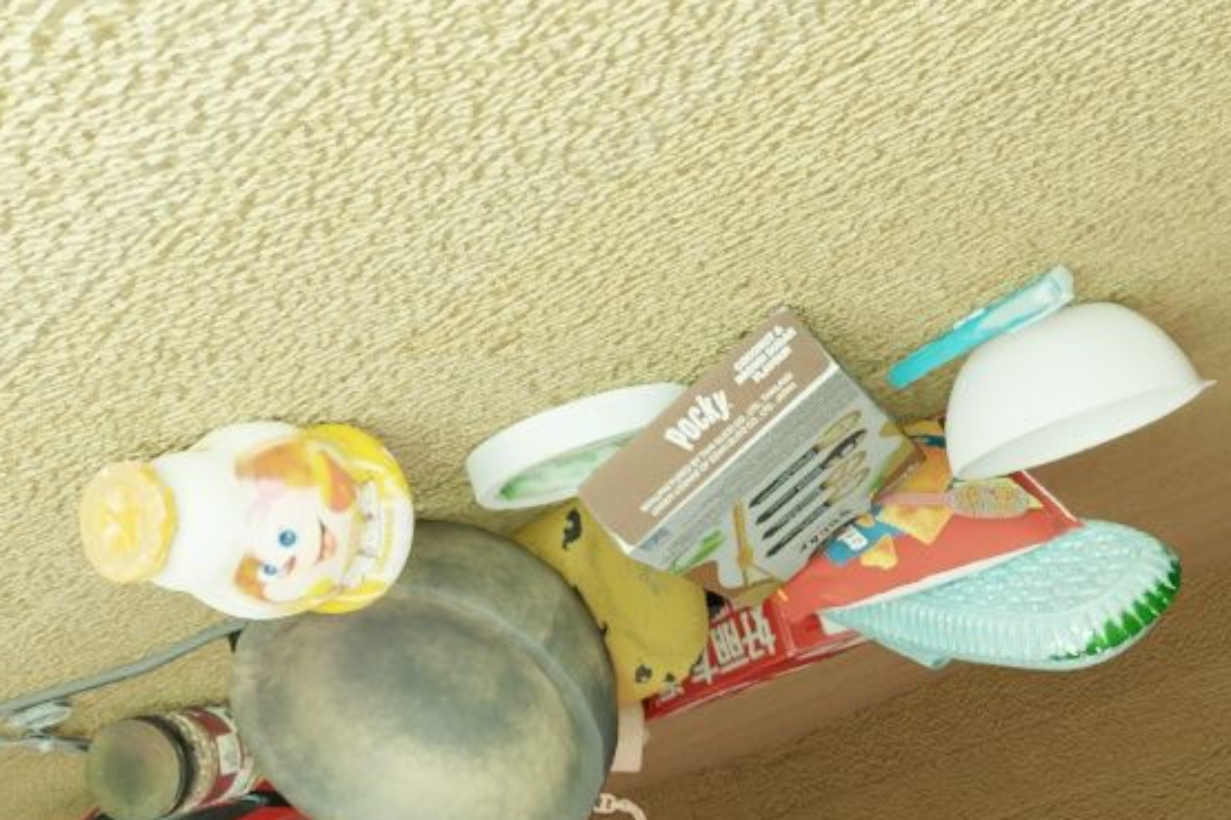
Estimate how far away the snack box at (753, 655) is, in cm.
125.7
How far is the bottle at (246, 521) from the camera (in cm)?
64.0
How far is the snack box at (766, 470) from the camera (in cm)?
80.9
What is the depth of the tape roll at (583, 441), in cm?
79.7
